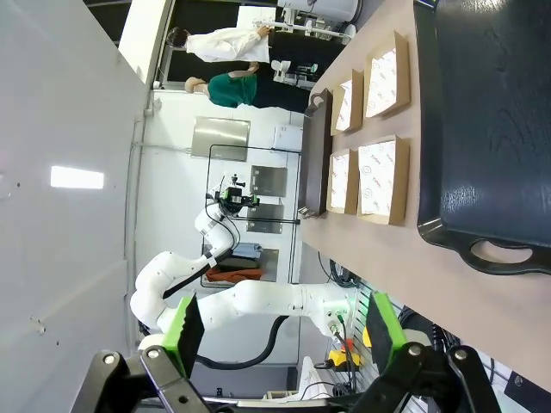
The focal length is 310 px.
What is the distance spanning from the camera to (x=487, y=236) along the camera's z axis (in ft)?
0.926

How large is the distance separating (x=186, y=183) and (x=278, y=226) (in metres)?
1.403

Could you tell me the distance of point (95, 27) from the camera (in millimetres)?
2191

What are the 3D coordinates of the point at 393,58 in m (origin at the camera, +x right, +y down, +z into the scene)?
(0.198, -0.270, 0.476)

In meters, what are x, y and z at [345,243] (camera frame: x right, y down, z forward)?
(0.152, 0.068, 0.706)

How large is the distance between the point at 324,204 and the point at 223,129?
3624 millimetres

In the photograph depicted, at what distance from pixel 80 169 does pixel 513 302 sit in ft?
9.958

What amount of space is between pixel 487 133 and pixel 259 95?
2.851 meters

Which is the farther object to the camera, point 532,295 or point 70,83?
point 70,83

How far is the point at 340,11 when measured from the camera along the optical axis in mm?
2824

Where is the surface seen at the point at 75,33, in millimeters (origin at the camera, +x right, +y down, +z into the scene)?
(-1698, -1494, 1890)

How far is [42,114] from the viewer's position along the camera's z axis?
1.728 meters

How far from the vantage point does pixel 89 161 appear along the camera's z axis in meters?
2.611

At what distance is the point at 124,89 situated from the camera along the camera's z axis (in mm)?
3193

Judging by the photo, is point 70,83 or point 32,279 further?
point 70,83

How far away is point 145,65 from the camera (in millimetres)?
3771

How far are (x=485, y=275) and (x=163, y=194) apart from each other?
420.4 cm

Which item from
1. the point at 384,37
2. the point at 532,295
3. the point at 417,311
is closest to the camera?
the point at 532,295

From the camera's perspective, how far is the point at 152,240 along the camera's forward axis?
4042mm

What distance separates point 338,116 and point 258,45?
1.801 metres

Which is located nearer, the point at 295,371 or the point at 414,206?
the point at 414,206

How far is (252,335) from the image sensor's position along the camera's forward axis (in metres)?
4.267

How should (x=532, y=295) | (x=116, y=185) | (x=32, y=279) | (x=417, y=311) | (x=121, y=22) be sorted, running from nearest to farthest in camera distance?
1. (x=532, y=295)
2. (x=417, y=311)
3. (x=32, y=279)
4. (x=116, y=185)
5. (x=121, y=22)
